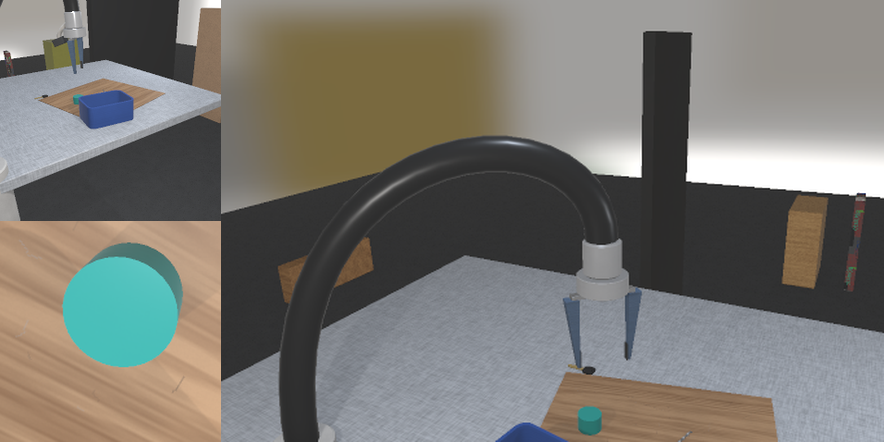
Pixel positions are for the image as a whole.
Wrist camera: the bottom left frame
**If you measured straight from the cylinder at (124, 306) to the surface at (112, 250) with a ruler, what would you get?**
Roughly 20 millimeters in a straight line.

**I'd like to know the distance between the surface at (138, 227) and the surface at (108, 265).**
Around 26 millimeters, point to point.

**Please tell me the depth of the surface at (112, 250) as seen from the camera.**
Depth: 184 millimeters.

**Estimate how far the surface at (191, 239) lies from the surface at (12, 311) in the physical scene.**
They're about 70 millimeters apart.

**Could you estimate how far the cylinder at (124, 306) is from the camera?**
Its depth is about 176 millimeters.

